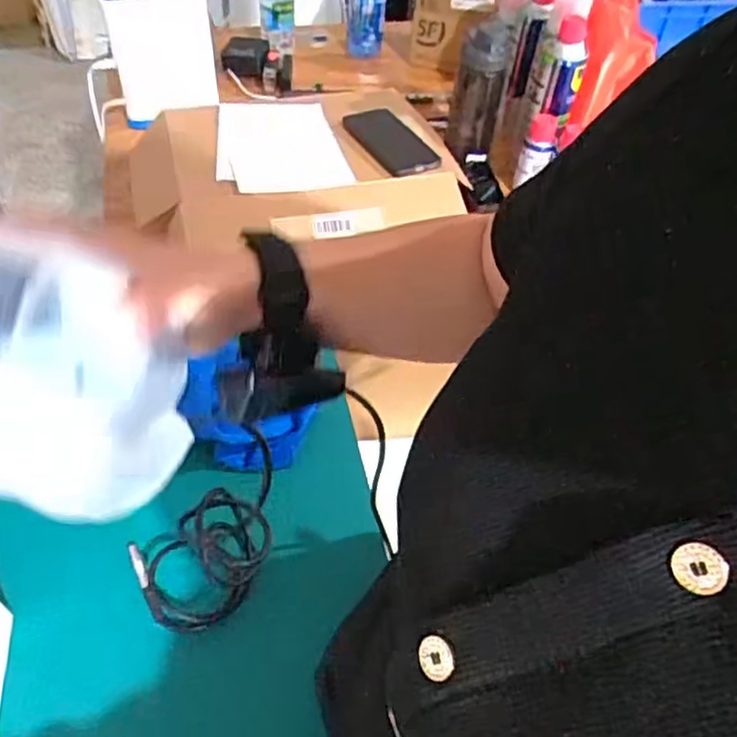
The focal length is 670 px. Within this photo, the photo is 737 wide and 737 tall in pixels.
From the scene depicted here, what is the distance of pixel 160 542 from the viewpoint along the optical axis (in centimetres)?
59.3

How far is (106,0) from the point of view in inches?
34.62

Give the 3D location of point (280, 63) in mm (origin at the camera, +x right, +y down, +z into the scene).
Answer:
(-160, -549, 1185)

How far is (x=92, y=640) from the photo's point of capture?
0.54 m

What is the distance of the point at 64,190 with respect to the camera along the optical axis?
1.89 m

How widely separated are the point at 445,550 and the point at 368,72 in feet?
3.44

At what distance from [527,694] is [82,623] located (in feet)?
1.24

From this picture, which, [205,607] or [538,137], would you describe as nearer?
[205,607]

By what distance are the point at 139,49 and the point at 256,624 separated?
32.76 inches

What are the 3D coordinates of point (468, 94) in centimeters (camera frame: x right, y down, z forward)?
(15.1, -42.1, 101.5)

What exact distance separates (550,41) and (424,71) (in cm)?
37.5

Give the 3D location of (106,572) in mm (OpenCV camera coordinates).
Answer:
(-223, 172, 567)

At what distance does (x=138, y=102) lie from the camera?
1038 mm

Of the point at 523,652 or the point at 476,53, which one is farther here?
the point at 476,53

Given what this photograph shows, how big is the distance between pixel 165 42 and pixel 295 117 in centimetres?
22.5

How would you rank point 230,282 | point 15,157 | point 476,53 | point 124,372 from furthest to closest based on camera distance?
1. point 15,157
2. point 476,53
3. point 230,282
4. point 124,372

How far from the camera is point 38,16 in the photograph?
2.07 meters

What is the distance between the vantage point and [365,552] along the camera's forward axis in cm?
60.8

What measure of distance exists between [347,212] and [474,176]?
0.29 metres

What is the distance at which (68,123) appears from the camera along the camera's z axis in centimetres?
191.8

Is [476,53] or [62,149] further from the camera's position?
[62,149]

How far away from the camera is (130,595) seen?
56.3 cm

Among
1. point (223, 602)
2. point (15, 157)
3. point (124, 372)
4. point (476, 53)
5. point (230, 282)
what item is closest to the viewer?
point (124, 372)
